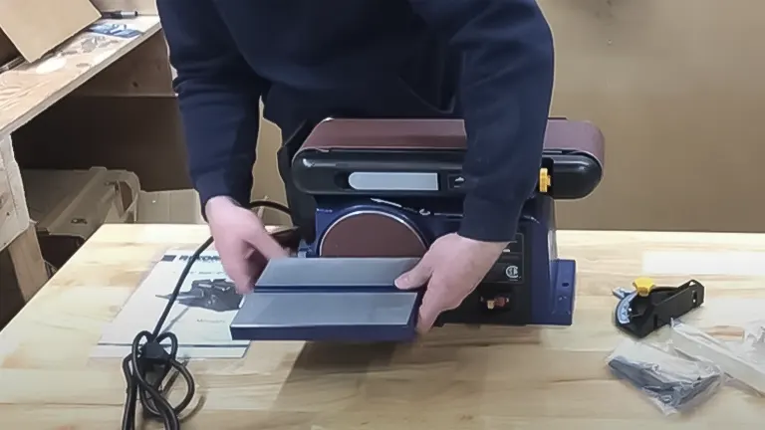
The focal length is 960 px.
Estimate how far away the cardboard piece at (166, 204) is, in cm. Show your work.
Opposite edges: (138, 207), (200, 207)
Actual size: about 12.4 cm
Size in pixels = 200 - 138 = 62 px
Depth = focal length * actual size / size in pixels = 960 * 12.4 / 62 = 192.0 cm
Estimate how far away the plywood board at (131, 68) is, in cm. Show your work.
Opposite edges: (72, 91), (173, 91)
Actual size: about 19.1 cm
Size in pixels = 173 - 72 = 101 px
Depth = focal length * actual size / size in pixels = 960 * 19.1 / 101 = 181.5 cm
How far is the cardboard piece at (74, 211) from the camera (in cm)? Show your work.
Opposite edges: (24, 190), (141, 190)
Actual size: about 21.7 cm
Size in pixels = 141 - 24 = 117 px
Depth = focal length * actual size / size in pixels = 960 * 21.7 / 117 = 178.1 cm
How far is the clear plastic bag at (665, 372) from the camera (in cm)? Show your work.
Opposite edges: (625, 339), (703, 400)
Actual size: about 7.8 cm
Size in pixels = sqrt((703 - 625)^2 + (400 - 339)^2) = 99 px
Depth = focal length * actual size / size in pixels = 960 * 7.8 / 99 = 75.6 cm
